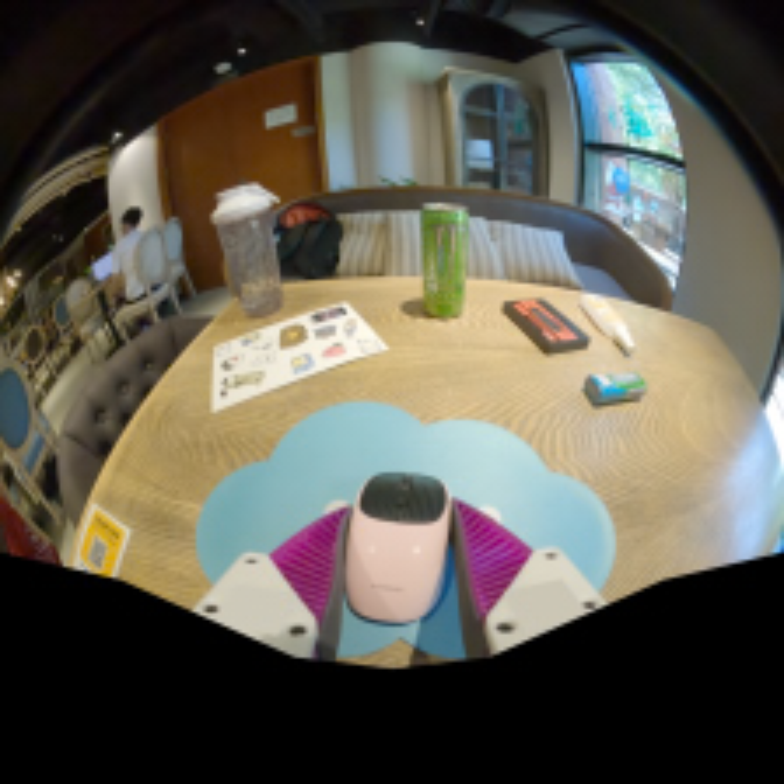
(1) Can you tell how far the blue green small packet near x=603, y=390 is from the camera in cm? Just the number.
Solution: 26
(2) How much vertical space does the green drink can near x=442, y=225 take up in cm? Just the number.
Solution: 15
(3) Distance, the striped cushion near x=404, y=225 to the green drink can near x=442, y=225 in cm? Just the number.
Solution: 93
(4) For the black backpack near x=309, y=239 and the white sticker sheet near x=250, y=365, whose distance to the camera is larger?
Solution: black backpack
